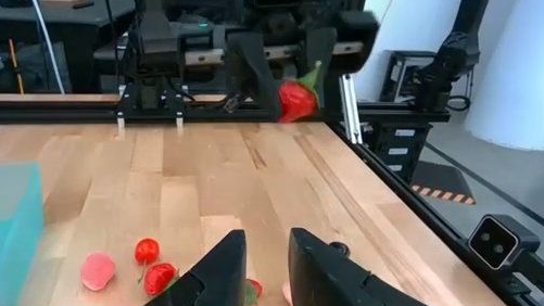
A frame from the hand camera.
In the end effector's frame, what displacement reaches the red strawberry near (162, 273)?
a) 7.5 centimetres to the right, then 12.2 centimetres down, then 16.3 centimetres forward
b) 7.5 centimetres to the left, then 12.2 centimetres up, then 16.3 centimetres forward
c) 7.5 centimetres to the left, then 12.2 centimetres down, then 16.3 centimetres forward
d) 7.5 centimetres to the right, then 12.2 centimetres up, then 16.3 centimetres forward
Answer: c) 7.5 centimetres to the left, then 12.2 centimetres down, then 16.3 centimetres forward
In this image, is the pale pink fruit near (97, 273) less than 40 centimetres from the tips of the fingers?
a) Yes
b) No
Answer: a) Yes
